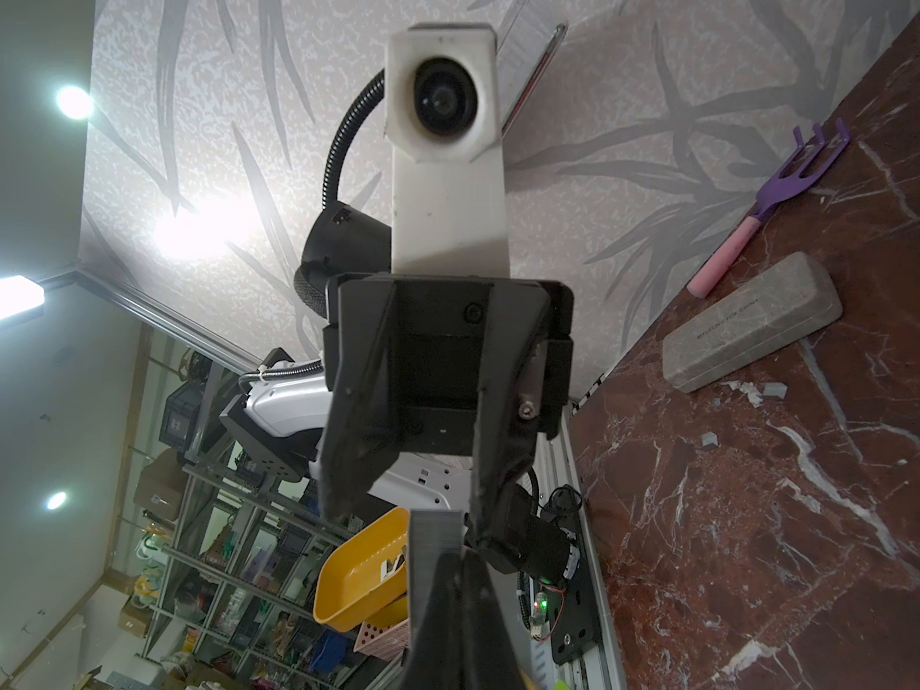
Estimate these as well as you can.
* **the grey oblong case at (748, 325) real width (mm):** 69
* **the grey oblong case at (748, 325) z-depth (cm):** 37
